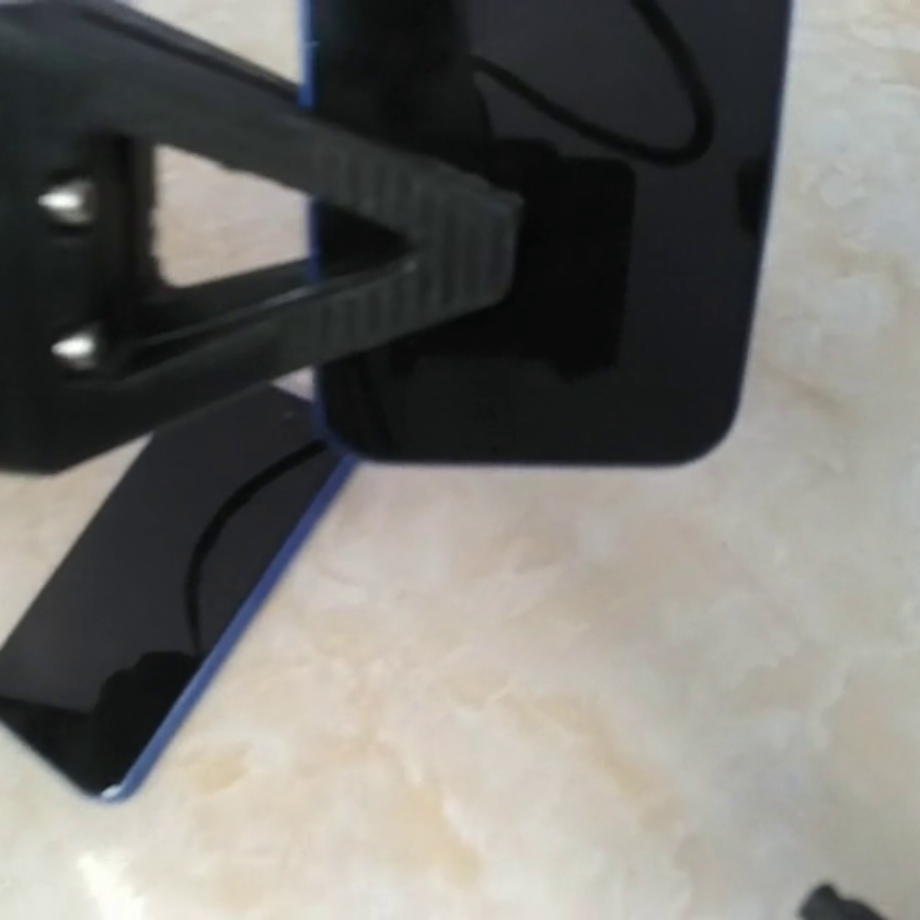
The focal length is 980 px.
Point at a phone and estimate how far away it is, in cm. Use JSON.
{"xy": [152, 598], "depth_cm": 30.8}
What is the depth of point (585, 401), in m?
0.151
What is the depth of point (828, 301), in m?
0.306
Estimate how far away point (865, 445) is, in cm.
27.9
